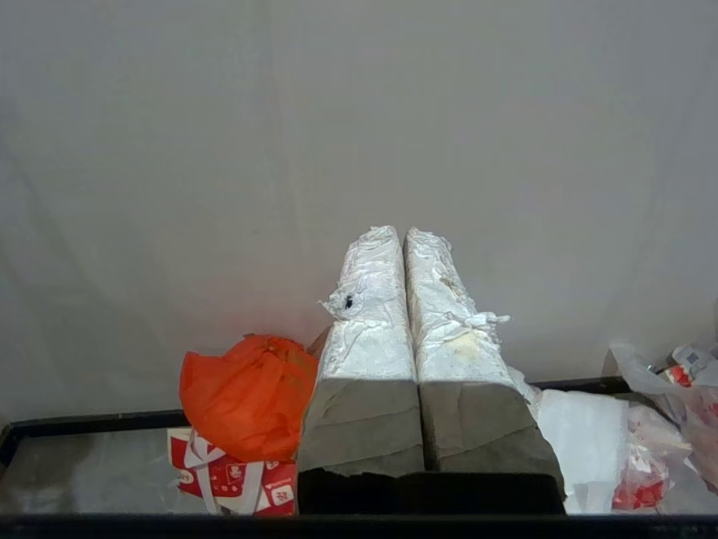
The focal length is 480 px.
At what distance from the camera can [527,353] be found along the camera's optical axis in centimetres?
90.2

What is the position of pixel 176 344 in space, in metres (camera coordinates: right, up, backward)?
(-0.321, -0.132, -0.845)

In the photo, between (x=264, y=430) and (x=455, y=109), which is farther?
(x=264, y=430)

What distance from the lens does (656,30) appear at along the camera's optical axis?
537mm

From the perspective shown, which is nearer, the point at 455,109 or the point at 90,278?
the point at 455,109

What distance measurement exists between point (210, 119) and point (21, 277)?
16.31 inches

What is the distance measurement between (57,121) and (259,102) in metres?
0.24

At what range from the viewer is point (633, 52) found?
55.1cm

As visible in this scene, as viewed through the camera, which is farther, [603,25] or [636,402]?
[636,402]

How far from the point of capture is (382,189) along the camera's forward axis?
658mm

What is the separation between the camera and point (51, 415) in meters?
0.97

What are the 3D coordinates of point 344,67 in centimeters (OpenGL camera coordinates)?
(-1.7, 23.0, -55.0)

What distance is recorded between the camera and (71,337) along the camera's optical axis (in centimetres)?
82.2

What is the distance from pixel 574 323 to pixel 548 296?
9.6 centimetres

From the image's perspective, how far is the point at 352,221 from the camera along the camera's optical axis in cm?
68.9

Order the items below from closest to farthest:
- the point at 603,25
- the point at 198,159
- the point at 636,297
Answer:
the point at 603,25, the point at 198,159, the point at 636,297

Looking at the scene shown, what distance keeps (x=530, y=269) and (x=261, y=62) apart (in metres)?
0.50

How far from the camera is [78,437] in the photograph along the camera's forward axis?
985 millimetres

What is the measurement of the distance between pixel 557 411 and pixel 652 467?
0.557ft

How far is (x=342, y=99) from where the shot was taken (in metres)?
0.57

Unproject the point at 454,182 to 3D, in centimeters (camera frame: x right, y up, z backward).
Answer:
(12.8, 11.7, -65.4)

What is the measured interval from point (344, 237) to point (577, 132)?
0.34m

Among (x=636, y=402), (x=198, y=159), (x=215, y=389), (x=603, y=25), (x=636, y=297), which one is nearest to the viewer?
(x=603, y=25)
